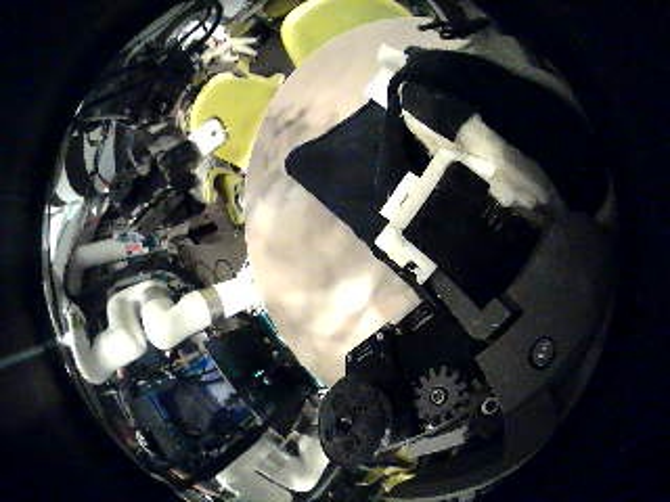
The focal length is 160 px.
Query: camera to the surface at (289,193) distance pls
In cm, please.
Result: roughly 25.8 cm
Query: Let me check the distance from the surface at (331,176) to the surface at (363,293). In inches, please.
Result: roughly 6.8 in
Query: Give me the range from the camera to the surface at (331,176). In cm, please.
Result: roughly 20.3 cm
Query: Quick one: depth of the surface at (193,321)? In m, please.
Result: roughly 0.264 m
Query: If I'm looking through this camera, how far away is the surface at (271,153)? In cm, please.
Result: roughly 26.5 cm
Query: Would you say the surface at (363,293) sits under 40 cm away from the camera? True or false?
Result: true
